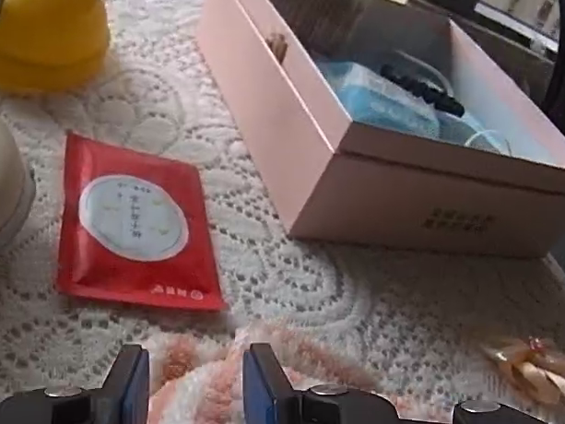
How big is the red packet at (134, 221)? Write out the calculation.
True size: about 6.7 cm
Opposite edges: (62, 217), (209, 226)
Apparent size = sqrt((209 - 62)^2 + (226 - 217)^2) = 147 px
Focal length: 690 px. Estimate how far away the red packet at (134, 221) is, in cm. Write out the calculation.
Depth = focal length * true size / apparent size = 690 * 6.7 / 147 = 31.4 cm
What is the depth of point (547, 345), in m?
0.324
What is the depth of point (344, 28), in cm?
45.5
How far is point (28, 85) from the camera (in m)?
0.353
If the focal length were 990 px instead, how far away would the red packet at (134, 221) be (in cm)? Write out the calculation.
Depth = focal length * true size / apparent size = 990 * 6.7 / 147 = 45.1 cm
